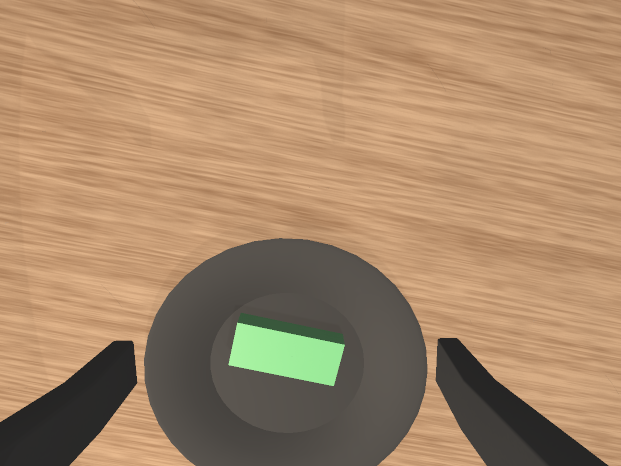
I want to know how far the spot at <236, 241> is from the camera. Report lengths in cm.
28.6
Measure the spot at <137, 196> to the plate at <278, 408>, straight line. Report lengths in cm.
17.1
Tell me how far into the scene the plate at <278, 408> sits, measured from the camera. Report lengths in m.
0.308
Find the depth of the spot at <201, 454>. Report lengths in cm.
30.2
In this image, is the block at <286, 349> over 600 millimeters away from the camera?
No
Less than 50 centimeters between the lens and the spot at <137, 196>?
Yes
